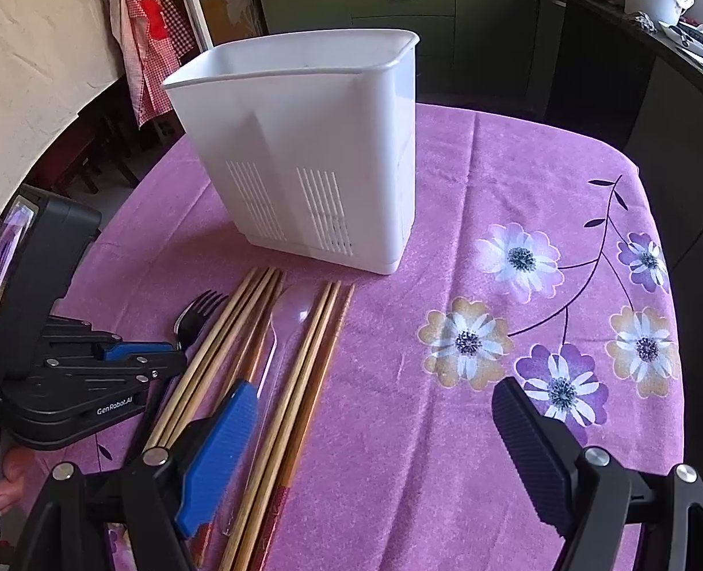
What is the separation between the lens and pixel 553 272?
24.1 centimetres

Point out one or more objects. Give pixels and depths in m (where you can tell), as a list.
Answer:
- apron (141, 18)
- chopsticks (290, 396): 0.216 m
- fork (199, 311): 0.264 m
- counter (660, 30)
- white holder (314, 144): 0.171 m

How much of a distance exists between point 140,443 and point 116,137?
213.4cm

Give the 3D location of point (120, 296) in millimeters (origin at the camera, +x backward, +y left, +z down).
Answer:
(-290, 223, 9)

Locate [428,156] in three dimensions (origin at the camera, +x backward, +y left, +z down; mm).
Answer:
(-332, -75, -129)

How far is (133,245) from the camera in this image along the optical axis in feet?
1.073

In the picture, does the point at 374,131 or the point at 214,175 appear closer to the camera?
the point at 374,131

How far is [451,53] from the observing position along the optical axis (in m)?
1.400

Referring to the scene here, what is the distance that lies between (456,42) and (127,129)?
195.0 centimetres

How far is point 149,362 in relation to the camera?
197mm

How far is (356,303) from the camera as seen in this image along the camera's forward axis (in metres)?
0.250

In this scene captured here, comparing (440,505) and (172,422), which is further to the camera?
(172,422)

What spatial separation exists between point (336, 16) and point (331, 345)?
5.461ft

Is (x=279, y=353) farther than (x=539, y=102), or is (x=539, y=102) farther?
(x=539, y=102)

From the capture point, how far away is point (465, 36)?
1302mm

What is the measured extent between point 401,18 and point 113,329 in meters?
1.670

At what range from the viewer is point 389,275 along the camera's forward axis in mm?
260

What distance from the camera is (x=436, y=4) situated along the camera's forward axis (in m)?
1.185
